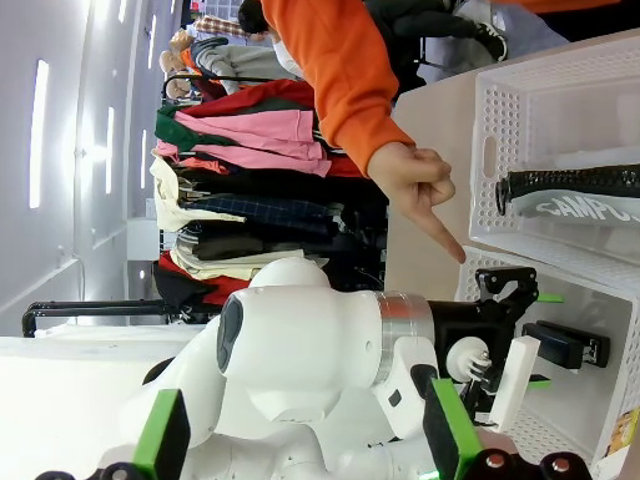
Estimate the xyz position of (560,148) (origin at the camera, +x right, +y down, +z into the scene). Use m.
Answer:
(0.285, -0.110, 0.478)

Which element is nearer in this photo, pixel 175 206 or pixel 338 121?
pixel 338 121

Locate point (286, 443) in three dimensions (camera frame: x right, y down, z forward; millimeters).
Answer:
(-71, 438, 907)

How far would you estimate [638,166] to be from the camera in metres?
0.305

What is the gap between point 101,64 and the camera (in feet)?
13.847

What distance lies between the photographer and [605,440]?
0.311 metres

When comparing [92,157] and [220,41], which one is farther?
[92,157]

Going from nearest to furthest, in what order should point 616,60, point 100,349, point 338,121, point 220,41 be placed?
point 616,60, point 338,121, point 100,349, point 220,41

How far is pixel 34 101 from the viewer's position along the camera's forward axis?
2703 mm

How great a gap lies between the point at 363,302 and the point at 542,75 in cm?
35.0

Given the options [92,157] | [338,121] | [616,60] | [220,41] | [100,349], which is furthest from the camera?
[92,157]

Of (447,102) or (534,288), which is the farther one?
(447,102)

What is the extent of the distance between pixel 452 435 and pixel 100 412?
6.421 ft

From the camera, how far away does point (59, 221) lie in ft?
10.977

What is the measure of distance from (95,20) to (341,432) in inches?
170.87

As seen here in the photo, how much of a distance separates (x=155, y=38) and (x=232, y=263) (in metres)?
4.989

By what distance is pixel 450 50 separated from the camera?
6.924 ft

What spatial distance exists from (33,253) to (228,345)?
313.1cm

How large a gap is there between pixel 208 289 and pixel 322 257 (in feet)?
1.866

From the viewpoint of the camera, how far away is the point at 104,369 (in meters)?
1.666

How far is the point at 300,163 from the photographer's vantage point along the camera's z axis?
1.810 metres

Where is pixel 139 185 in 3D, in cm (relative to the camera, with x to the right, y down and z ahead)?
(-236.9, -74.3, 560.7)

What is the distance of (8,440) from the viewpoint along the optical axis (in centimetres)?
158.6
